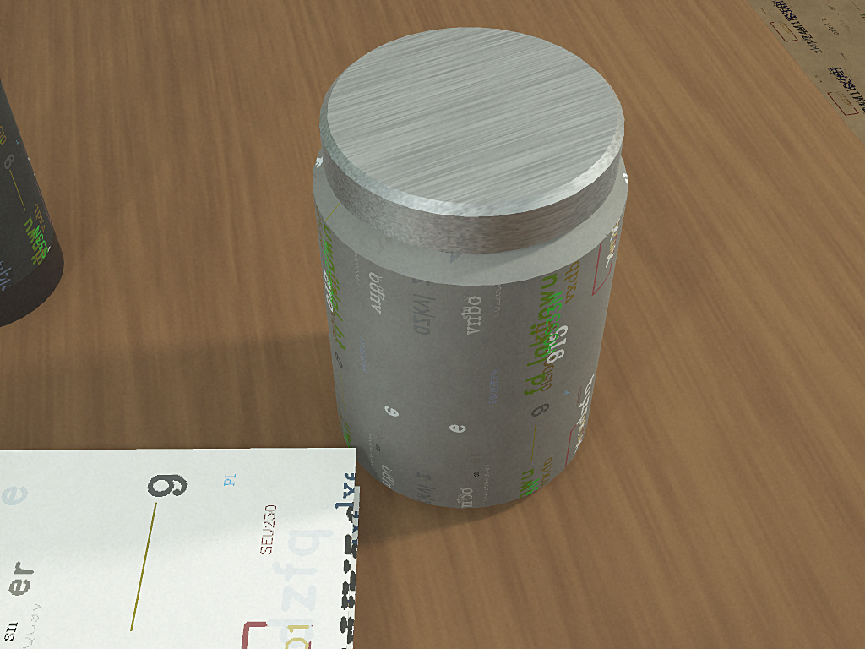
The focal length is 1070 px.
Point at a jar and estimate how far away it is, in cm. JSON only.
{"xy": [468, 258], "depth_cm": 24.0}
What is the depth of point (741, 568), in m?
0.30
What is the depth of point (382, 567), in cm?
30.2
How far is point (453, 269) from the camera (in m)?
0.24
